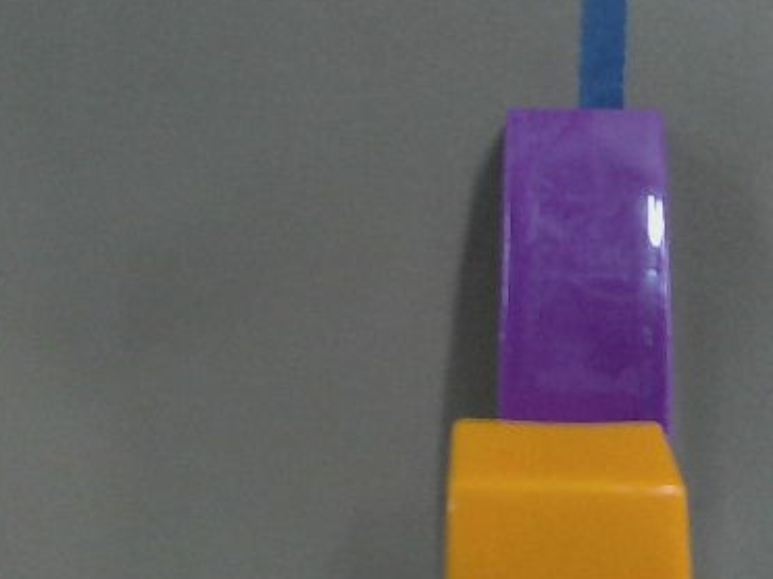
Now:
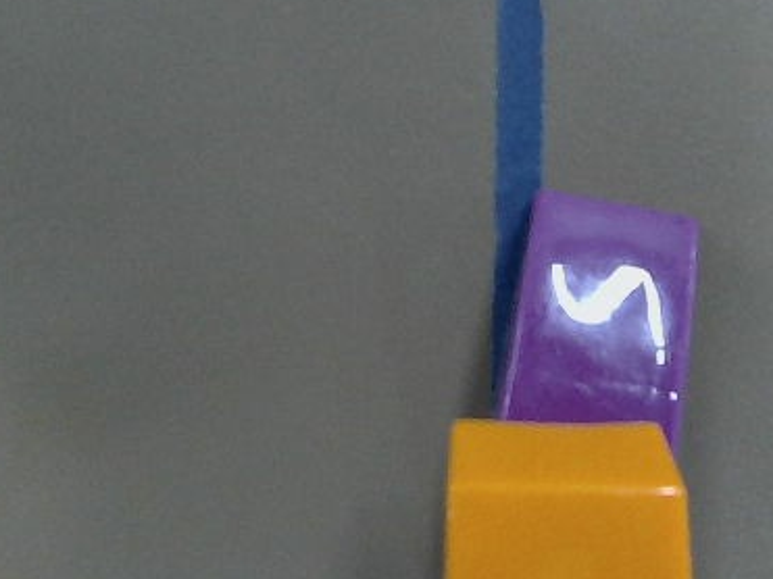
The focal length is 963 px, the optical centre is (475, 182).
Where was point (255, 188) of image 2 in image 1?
[347, 99]
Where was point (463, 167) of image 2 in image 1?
[547, 82]
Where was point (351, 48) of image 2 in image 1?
out of view
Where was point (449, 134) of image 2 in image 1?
[534, 50]
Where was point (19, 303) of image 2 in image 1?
[121, 205]
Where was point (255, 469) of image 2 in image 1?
[342, 367]
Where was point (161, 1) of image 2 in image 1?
out of view
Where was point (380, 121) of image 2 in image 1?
[468, 37]
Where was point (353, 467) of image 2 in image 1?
[436, 367]
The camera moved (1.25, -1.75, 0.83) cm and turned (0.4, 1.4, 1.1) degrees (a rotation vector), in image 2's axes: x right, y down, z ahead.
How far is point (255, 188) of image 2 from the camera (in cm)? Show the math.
Same point in image 1: (347, 99)
Lens distortion: small
Without the rotation = (347, 99) rotated by (-0.4, -1.4, -1.1) degrees = (322, 108)
Disparity in y = 108 - 188 = -80 px
Pixels from centre = 108 - 182 = -74 px
Depth = (focal length · move down - pixels from centre · move ahead) / disparity = (963 · (-1.75) - (-74) · 0.83) / (-80) = (-1685.25 - (-61.42)) / (-80) = -1623.83 / (-80) = 20.3 cm
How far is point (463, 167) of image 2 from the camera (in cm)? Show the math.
Same point in image 1: (547, 82)
Lens distortion: small
Without the rotation = (547, 82) rotated by (-0.4, -1.4, -1.1) degrees = (521, 88)
Disparity in y = 88 - 167 = -79 px
Pixels from centre = 88 - 182 = -94 px
Depth = (focal length · move down - pixels from centre · move ahead) / disparity = (963 · (-1.75) - (-94) · 0.83) / (-79) = (-1685.25 - (-78.02)) / (-79) = -1607.23 / (-79) = 20.3 cm
